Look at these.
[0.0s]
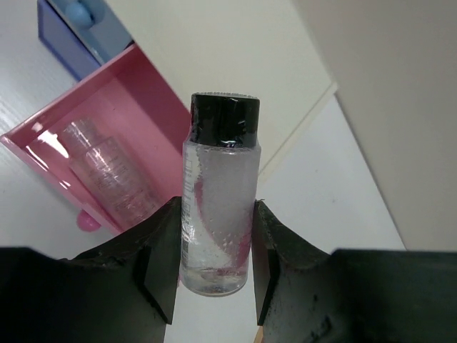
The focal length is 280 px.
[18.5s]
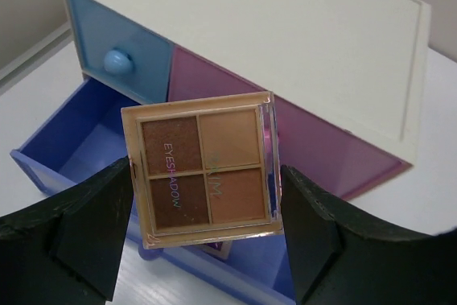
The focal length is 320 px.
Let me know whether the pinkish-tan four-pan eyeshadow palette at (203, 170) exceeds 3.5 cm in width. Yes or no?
Yes.
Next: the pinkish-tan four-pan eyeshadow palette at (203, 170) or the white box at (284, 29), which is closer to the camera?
The pinkish-tan four-pan eyeshadow palette.
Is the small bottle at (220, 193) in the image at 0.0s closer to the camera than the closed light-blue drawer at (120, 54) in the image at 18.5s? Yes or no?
Yes.
